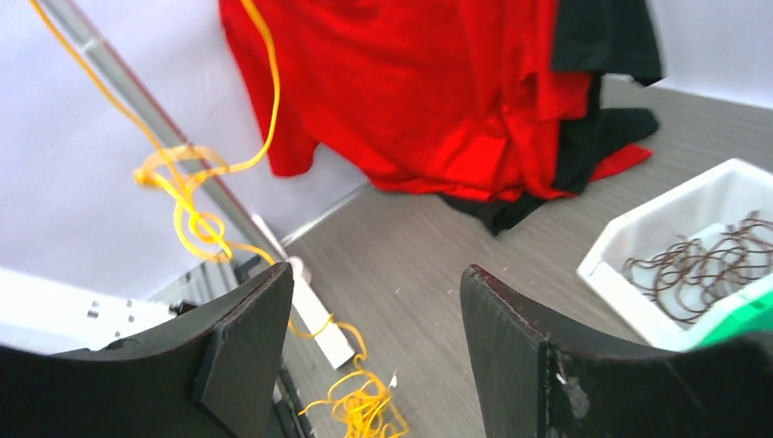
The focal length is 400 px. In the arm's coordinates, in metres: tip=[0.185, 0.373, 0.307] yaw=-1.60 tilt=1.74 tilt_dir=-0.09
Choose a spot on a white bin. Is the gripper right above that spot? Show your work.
White bin: at (712, 201)
Spot straight below the gripper: below the picture
Offset right in the picture ≈ 0.281 m
Offset up in the picture ≈ 0.216 m
Picture right, in the arm's axes = (cos(yaw), sin(yaw)) = (cos(-1.60), sin(-1.60)) = (-0.029, -1.000)
Picture up, in the arm's axes = (-sin(yaw), cos(yaw)) = (1.000, -0.029)
Move = offset right × picture right + offset up × picture up = 0.281 × (-0.029, -1.000) + 0.216 × (1.000, -0.029) = (0.208, -0.287) m
New position = tip + move = (0.185, 0.373) + (0.208, -0.287) = (0.393, 0.086) m
Length of the move = √(0.208² + (-0.287)²) = 0.354 m
Lined up (within 0.02 m)? 0.354 ≥ 0.02, so no
